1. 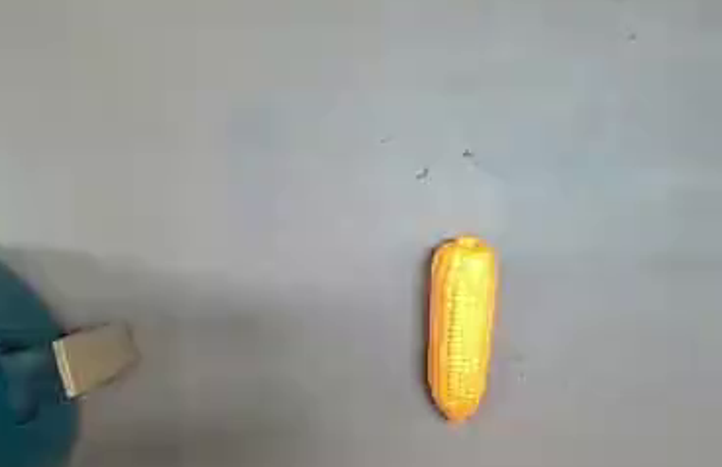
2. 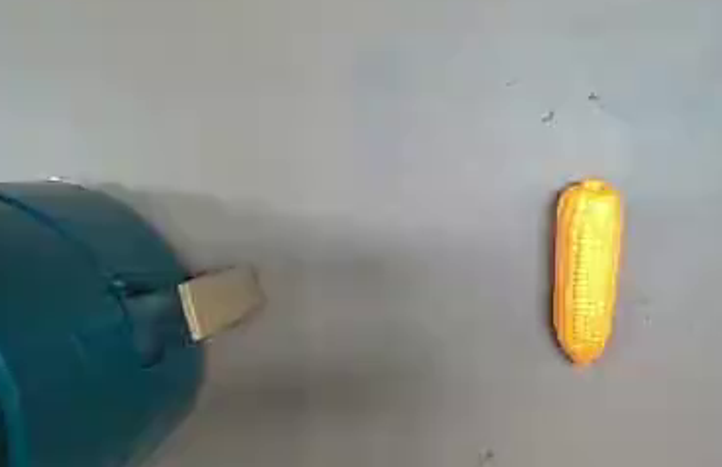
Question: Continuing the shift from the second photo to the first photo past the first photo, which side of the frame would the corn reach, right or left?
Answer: left

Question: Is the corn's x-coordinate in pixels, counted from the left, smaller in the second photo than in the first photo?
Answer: no

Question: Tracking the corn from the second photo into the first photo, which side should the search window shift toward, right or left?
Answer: left

